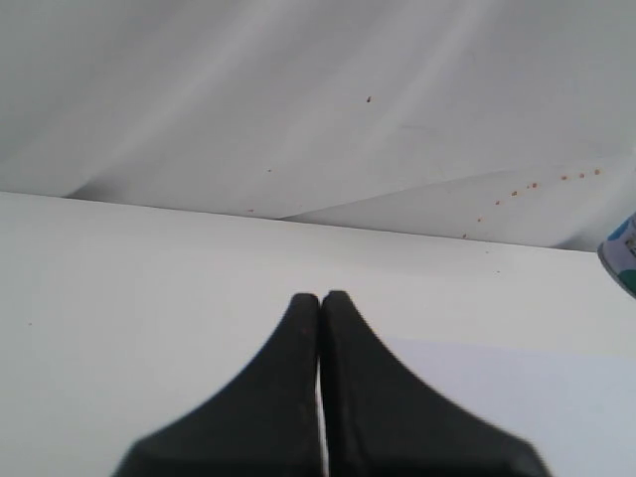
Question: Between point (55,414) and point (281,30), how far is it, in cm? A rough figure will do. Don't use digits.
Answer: forty-five centimetres

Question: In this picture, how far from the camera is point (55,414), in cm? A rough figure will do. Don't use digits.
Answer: thirty-seven centimetres

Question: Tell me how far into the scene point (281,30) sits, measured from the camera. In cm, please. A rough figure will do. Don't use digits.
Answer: fifty-seven centimetres

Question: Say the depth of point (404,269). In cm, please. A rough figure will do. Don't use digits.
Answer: sixty-three centimetres

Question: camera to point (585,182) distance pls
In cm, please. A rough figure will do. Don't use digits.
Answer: seventy centimetres

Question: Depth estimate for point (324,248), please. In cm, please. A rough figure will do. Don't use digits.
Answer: sixty-five centimetres

